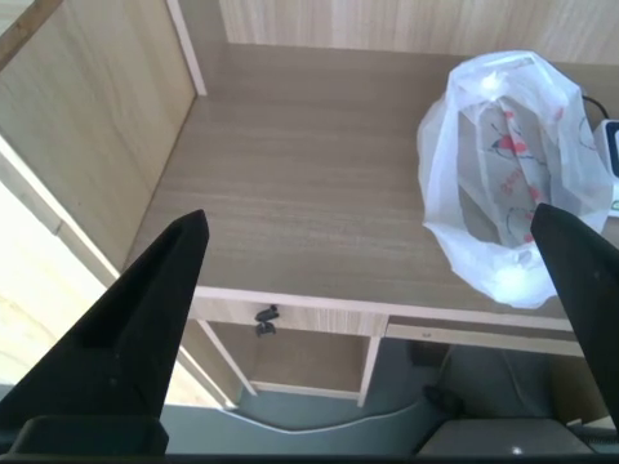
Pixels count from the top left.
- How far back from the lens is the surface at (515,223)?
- 517 millimetres
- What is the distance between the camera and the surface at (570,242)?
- 107 millimetres
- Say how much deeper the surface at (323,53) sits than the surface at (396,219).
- 204 millimetres
